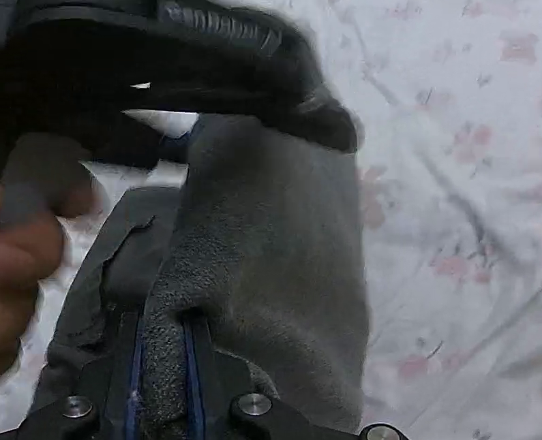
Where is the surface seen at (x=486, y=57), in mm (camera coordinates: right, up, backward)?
(231, 159, -368)

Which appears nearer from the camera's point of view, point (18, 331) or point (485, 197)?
point (18, 331)

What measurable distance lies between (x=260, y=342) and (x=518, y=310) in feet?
0.63

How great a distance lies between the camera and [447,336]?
0.802 feet

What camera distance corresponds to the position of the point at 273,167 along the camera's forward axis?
0.484ft

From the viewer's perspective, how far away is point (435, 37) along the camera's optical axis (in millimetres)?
420

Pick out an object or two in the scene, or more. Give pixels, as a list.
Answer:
- pants (288, 256)
- sheet (520, 106)

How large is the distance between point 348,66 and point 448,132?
0.17 m

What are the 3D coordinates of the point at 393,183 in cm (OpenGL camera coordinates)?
(10.3, 2.9, -33.8)

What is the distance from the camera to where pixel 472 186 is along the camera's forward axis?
0.30 meters

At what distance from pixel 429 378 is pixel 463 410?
3.1 centimetres

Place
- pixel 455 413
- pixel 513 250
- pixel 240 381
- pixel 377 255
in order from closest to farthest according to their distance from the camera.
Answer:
1. pixel 240 381
2. pixel 455 413
3. pixel 513 250
4. pixel 377 255

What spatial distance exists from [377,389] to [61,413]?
214 millimetres

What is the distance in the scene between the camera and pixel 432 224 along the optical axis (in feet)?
0.98

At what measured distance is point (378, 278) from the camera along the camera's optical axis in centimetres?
29.3

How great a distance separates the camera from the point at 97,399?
0.256 feet

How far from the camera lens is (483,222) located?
278mm

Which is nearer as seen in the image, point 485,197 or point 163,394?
point 163,394
